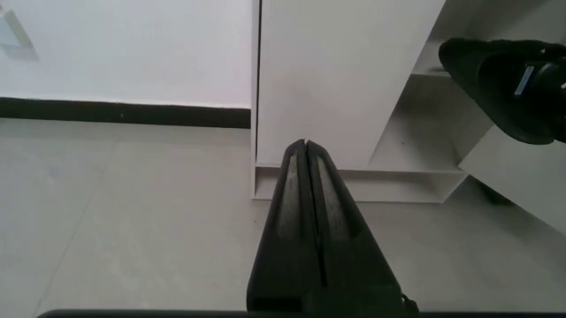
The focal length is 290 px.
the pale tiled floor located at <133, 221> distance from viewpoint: 66.2 centimeters
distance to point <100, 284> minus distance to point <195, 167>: -19.4 centimeters
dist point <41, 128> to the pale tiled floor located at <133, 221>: 42.8 centimeters
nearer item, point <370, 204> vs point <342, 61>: point <342, 61>
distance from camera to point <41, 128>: 80.3 centimeters
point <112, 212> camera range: 67.2 centimeters
